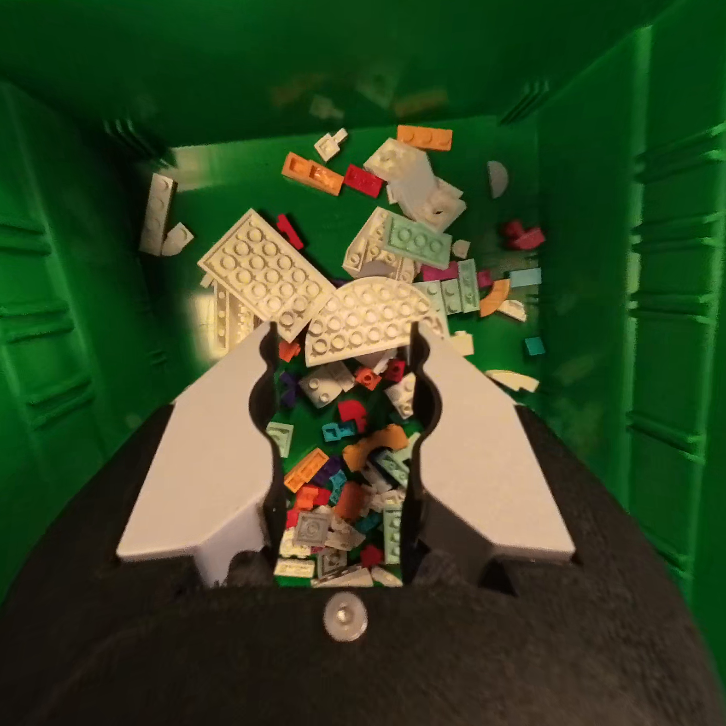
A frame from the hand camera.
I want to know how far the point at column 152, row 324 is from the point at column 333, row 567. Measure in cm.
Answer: 15.2 centimeters
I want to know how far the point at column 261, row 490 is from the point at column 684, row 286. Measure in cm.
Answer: 14.1 centimeters
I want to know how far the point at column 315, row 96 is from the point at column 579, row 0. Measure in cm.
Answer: 8.1 centimeters
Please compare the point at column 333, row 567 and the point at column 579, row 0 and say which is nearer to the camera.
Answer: The point at column 579, row 0
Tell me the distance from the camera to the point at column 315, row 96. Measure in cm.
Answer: 13.0 centimeters
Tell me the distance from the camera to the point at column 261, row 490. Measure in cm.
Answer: 7.0 centimeters
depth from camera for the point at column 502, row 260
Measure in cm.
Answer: 18.0 centimeters
